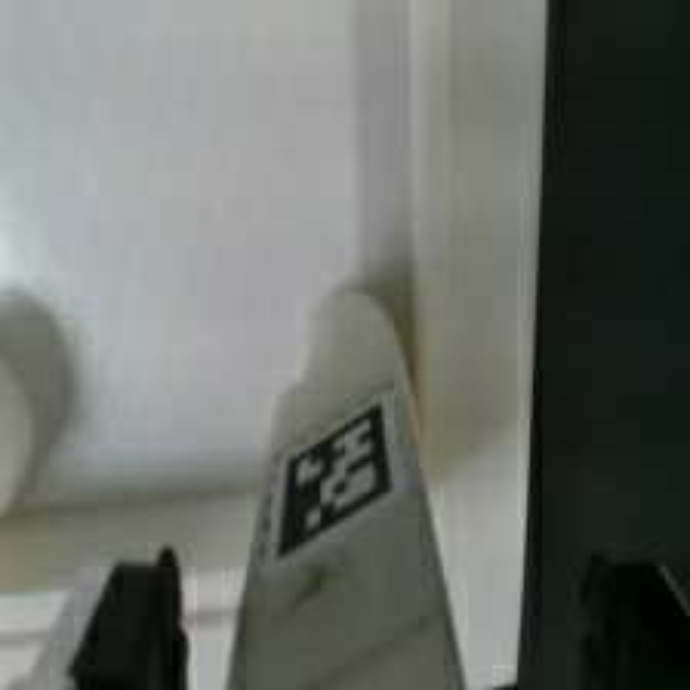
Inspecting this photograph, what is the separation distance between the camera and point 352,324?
139 mm

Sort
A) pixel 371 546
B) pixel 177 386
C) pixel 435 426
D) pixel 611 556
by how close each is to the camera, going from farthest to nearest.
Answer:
pixel 611 556 → pixel 177 386 → pixel 435 426 → pixel 371 546

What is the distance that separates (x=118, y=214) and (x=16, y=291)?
0.034m

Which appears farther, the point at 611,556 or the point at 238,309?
the point at 611,556

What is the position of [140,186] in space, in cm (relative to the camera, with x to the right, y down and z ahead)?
(-6.0, -2.5, 14.0)

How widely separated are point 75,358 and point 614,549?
18.1 centimetres

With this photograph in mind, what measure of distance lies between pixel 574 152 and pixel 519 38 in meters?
0.043

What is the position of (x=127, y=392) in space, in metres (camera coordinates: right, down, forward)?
(-0.068, 0.009, 0.150)

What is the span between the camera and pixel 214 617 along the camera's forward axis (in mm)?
140

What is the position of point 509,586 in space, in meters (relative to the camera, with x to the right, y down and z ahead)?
(0.046, 0.040, 0.141)

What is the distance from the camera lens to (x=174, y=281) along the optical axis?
0.145 m

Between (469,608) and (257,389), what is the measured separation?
0.074 meters

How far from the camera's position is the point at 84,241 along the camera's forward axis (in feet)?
0.465

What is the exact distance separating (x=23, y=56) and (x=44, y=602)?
85 mm

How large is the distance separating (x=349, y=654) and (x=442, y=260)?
2.76 inches

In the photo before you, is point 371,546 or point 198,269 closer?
point 371,546

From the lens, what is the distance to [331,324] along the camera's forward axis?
14.2 cm

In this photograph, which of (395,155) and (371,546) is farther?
(395,155)

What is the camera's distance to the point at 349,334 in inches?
5.38

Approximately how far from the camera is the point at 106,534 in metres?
0.150

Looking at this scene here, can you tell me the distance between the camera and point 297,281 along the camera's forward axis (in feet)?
0.481

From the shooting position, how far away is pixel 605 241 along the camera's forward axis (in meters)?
0.150

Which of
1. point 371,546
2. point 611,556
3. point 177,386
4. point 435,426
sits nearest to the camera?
point 371,546
